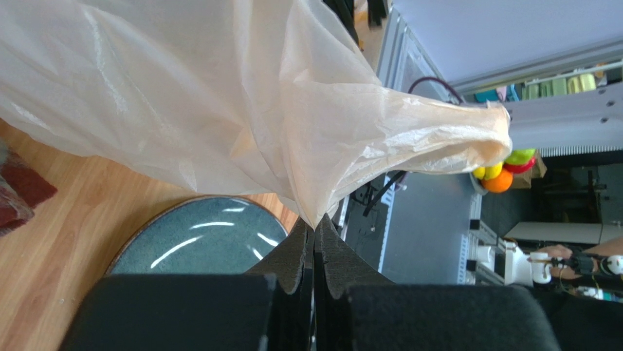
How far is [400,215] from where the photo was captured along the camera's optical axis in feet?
1.946

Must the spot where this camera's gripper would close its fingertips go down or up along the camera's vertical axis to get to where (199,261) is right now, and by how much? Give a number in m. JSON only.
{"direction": "down", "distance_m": 0.062}

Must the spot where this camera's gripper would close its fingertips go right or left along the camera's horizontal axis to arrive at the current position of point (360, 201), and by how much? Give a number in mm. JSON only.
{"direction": "right", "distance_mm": 71}

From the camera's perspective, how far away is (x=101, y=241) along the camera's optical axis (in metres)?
0.261

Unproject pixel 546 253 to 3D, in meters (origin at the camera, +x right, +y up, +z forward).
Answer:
(0.726, -0.237, 0.985)

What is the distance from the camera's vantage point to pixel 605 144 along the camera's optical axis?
334 millimetres

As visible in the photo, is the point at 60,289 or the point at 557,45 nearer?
the point at 60,289

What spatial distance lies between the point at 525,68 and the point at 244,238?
2.317 ft

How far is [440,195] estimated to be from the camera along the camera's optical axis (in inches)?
28.45

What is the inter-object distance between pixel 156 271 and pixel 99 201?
0.252 feet

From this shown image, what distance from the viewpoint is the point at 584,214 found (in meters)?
3.944

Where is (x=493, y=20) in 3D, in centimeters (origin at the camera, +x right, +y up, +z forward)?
(34.9, 30.9, 61.4)

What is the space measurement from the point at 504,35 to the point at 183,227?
70.0 cm

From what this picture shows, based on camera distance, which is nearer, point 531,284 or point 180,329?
point 180,329

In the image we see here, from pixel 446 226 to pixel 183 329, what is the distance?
30.82 inches

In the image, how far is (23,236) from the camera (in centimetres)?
22.6

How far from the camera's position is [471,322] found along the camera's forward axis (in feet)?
0.101

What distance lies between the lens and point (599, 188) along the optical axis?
3.768m

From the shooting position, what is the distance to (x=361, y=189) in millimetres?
503

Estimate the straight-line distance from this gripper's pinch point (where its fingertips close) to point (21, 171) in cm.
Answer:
21.0

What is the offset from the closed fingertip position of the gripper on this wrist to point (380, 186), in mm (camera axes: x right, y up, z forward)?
(109, 5, 381)

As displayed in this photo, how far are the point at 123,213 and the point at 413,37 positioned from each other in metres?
0.649

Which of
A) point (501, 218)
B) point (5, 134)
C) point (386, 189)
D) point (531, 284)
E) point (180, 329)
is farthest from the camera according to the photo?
point (501, 218)

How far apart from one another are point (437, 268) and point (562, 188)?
4515 mm

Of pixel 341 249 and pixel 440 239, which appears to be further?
pixel 440 239

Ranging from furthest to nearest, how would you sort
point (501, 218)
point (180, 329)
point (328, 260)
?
point (501, 218), point (328, 260), point (180, 329)

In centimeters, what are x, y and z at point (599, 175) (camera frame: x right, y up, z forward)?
(342.9, 3.9, 377.2)
